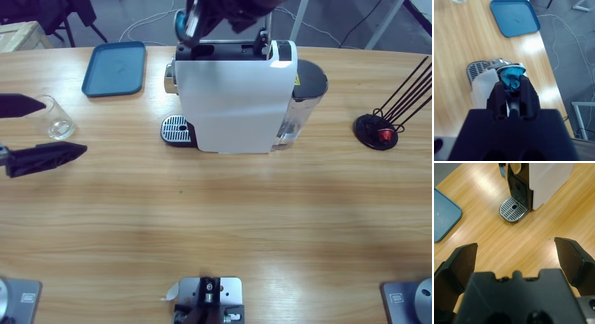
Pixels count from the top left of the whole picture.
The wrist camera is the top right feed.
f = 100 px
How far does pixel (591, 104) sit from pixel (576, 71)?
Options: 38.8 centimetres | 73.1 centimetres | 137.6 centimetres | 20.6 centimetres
73.1 centimetres
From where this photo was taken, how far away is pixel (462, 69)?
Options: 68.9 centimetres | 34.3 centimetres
34.3 centimetres
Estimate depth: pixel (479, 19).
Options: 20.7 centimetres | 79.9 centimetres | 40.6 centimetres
40.6 centimetres
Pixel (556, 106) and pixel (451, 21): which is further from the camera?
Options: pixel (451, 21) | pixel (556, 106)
pixel (556, 106)
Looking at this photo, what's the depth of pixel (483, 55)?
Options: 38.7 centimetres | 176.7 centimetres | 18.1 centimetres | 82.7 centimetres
38.7 centimetres
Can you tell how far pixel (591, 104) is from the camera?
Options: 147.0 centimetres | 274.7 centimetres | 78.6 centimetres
147.0 centimetres
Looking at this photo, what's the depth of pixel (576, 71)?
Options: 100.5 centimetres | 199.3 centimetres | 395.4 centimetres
199.3 centimetres
